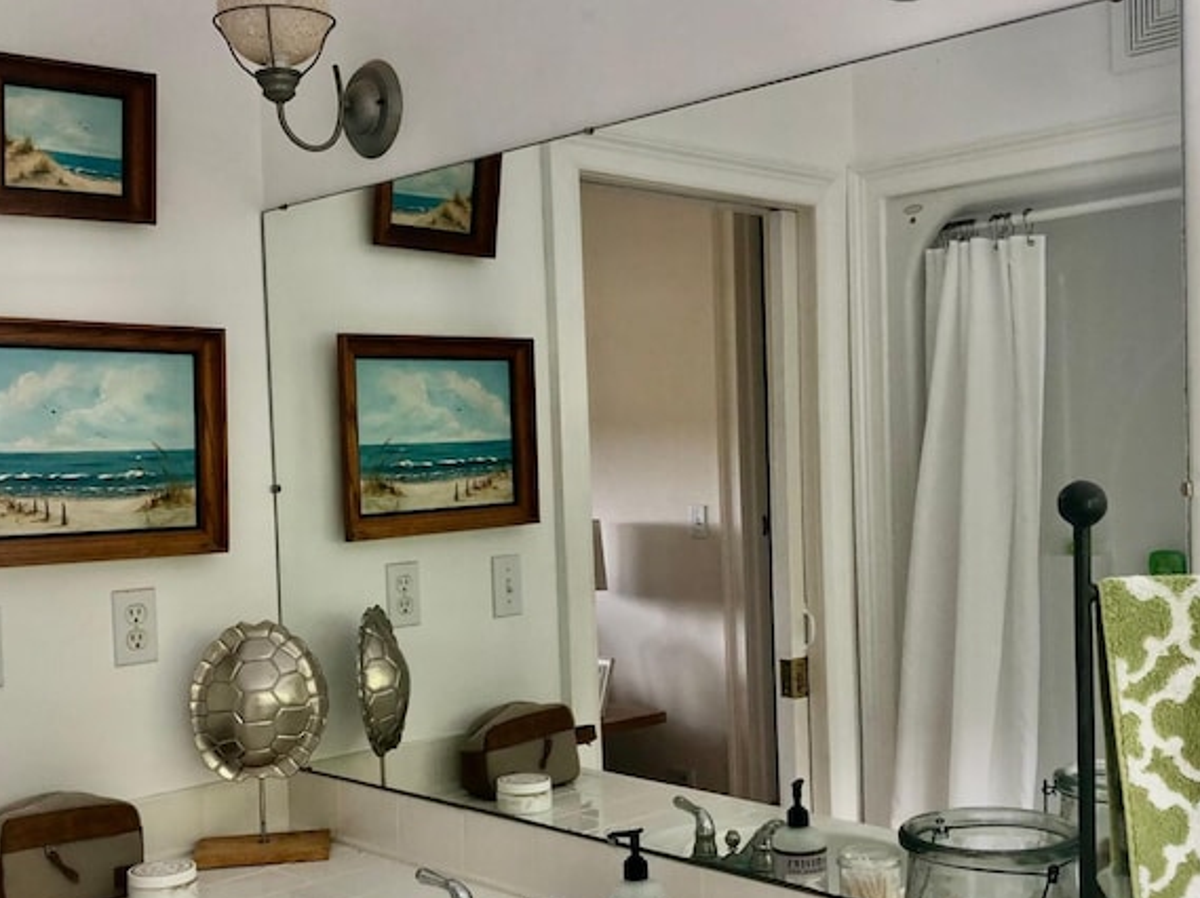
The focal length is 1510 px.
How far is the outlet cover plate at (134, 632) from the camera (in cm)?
217.6
